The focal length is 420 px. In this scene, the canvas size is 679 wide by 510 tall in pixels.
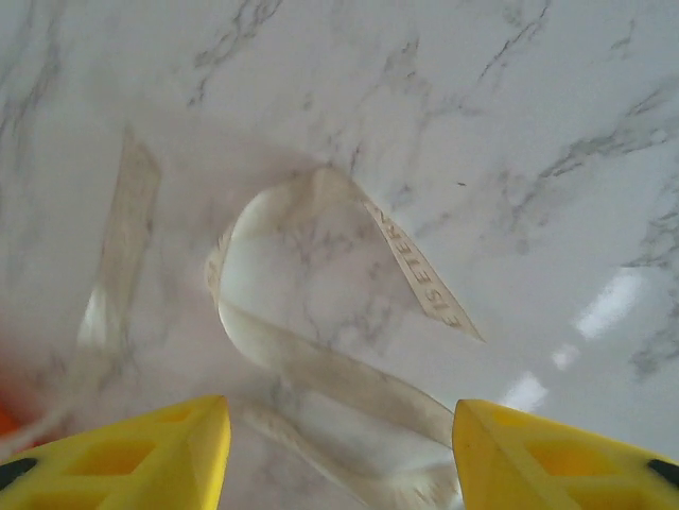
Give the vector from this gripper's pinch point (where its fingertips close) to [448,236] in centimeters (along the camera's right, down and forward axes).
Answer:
(5.3, -4.7, 11.2)

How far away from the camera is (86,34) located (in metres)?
0.22

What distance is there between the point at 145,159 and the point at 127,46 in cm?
5.9

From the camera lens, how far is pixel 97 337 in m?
0.26

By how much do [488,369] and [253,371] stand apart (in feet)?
0.42

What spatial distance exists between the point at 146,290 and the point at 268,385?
0.09 m

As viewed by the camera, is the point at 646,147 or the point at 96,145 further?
the point at 96,145

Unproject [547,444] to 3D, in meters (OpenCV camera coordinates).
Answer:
(0.036, 0.032, 0.071)

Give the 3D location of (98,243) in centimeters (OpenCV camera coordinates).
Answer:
(-14.1, -0.9, 24.3)

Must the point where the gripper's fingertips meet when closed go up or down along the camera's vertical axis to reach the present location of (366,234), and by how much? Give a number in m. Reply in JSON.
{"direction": "up", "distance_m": 0.048}

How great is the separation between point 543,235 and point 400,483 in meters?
0.16

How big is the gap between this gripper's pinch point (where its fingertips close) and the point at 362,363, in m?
0.13

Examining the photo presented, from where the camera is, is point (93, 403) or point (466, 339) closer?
point (466, 339)

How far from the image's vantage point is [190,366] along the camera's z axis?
246mm

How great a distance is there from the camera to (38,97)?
233mm

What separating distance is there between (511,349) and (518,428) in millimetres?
143

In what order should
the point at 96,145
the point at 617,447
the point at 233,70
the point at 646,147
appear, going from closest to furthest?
the point at 617,447 → the point at 646,147 → the point at 233,70 → the point at 96,145

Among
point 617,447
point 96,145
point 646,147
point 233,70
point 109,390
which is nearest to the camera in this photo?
point 617,447

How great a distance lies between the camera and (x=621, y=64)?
17.8cm

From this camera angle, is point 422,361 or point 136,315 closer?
point 422,361

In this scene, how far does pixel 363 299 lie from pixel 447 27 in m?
0.14

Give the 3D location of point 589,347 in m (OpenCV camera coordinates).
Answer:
(0.122, 0.044, 0.202)

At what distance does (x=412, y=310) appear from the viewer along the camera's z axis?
0.705 ft

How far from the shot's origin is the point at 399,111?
0.20 meters

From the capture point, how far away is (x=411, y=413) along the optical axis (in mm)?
225

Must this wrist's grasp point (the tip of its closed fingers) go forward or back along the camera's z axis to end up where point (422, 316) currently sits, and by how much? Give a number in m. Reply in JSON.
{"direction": "forward", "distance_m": 0.121}

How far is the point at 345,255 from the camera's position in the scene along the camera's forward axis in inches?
8.52
